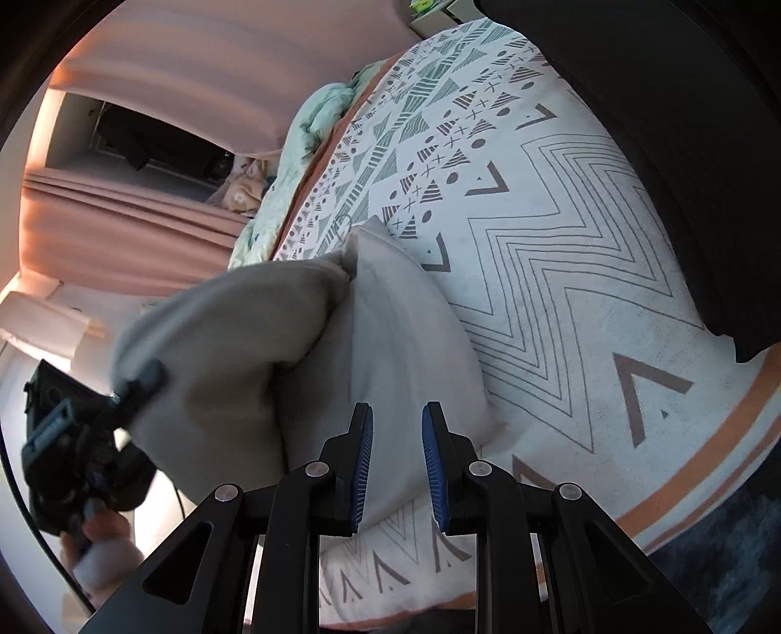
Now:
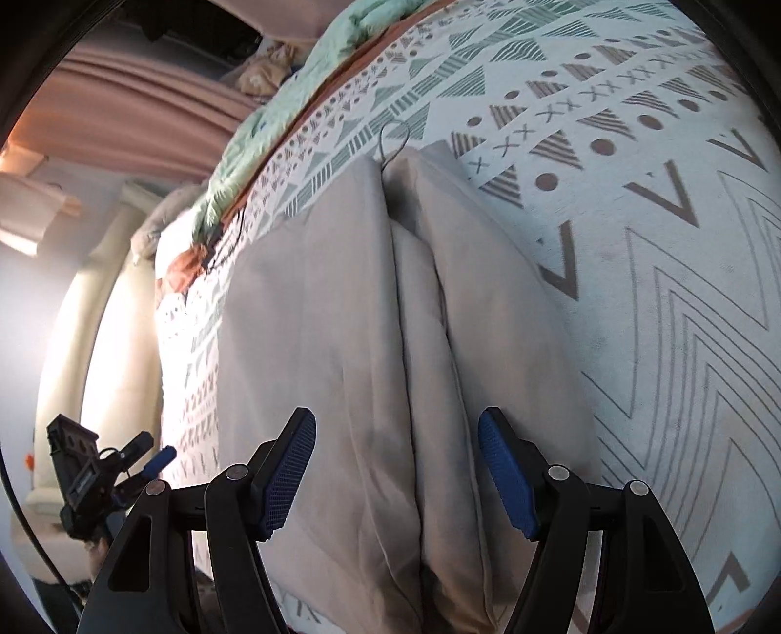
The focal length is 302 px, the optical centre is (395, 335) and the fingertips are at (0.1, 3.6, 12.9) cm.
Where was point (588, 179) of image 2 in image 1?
[446, 202]
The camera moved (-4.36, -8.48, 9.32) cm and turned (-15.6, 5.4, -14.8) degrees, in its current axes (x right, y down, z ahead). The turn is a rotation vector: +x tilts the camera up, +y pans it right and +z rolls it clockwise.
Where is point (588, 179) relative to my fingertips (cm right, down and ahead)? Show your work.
In image 1: (446, 202)
Lens distortion: too large to triangulate
Depth by eye ~ 12.5 cm
Right of the camera ~ 10.8 cm
Down from the camera ~ -8.7 cm
Offset = (right, down, depth) - fingertips = (10.8, -8.7, 12.5) - (0.1, 3.6, 12.9) = (10.7, -12.3, -0.4) cm
Between the fingers? no
